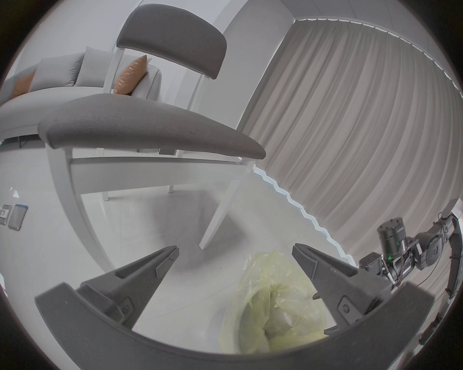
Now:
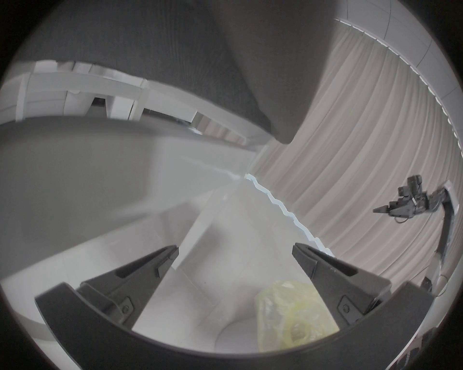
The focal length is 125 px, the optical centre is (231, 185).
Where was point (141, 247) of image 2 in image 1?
[180, 230]
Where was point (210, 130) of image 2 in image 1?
hidden
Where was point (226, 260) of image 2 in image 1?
[244, 254]
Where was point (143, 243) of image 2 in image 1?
[182, 228]
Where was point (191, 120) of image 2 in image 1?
hidden
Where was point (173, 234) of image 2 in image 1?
[205, 226]
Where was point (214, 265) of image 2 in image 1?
[233, 255]
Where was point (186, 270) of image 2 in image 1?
[209, 252]
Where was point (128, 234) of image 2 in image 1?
[173, 220]
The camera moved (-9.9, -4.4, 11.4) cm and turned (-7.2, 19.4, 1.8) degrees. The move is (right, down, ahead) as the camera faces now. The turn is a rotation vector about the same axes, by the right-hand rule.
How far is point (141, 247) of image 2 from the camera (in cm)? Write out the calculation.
Match in image 1: (180, 230)
Lens distortion: too large to triangulate
Depth ~ 31.0 cm
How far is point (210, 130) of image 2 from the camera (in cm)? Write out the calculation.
Match in image 1: hidden, so can't triangulate
Depth ~ 160.9 cm
